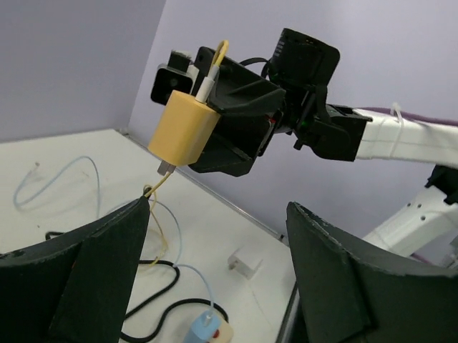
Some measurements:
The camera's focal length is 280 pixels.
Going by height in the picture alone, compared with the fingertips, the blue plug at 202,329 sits lower.
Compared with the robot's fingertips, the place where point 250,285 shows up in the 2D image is lower.
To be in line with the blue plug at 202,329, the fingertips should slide 2.7 cm to the left.
